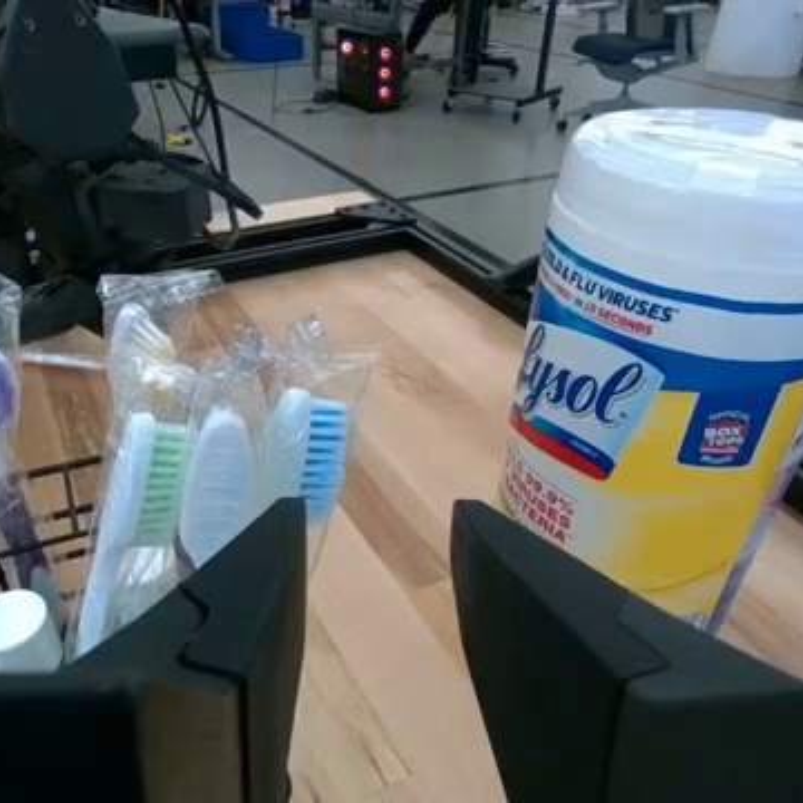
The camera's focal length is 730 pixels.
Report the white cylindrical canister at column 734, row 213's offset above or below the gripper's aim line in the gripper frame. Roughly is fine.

Up by 3 centimeters.

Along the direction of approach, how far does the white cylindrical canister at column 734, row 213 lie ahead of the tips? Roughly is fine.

~11 centimeters.

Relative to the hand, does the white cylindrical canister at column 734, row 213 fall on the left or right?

Right.

